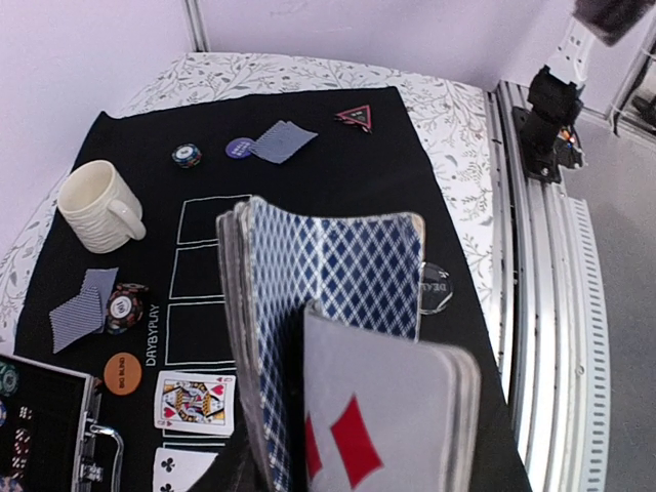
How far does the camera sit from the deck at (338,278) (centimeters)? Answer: 8.4cm
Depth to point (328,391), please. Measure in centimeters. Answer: 6.2cm
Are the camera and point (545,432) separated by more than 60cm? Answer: no
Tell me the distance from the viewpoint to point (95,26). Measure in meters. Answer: 0.457m
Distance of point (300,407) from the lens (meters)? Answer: 0.075m
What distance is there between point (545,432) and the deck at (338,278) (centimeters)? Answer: 35.3cm
